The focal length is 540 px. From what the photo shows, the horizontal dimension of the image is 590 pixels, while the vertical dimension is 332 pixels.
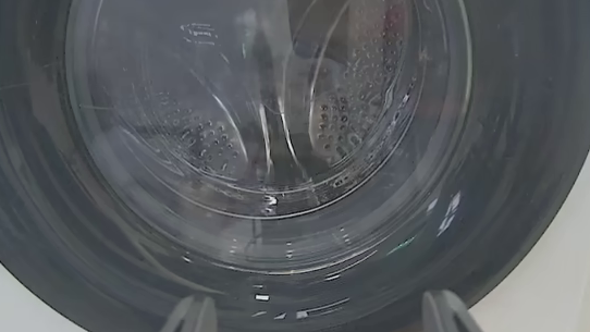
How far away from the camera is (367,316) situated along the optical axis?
427 millimetres

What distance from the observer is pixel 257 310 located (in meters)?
0.424

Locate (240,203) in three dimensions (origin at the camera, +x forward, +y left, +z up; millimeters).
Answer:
(459, 47, -34)

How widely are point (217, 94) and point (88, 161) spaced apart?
0.109 meters

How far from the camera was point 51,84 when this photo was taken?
0.380 meters

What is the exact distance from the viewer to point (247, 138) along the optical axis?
0.441m

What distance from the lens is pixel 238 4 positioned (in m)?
0.396

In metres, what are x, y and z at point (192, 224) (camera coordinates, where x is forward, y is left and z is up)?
(0.450, 0.086, -0.051)

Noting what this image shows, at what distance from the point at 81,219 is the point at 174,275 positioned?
82 mm

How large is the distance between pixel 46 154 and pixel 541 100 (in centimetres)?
35.5

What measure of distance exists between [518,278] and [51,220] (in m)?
0.397

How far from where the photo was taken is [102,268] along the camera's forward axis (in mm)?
404

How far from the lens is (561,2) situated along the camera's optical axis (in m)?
0.355

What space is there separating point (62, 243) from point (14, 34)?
5.81 inches

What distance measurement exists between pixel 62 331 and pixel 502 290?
1.284 ft

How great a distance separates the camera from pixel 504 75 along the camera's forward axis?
386mm

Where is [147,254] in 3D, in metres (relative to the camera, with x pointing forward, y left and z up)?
(0.418, 0.115, -0.070)

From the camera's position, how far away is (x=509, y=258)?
0.416 metres
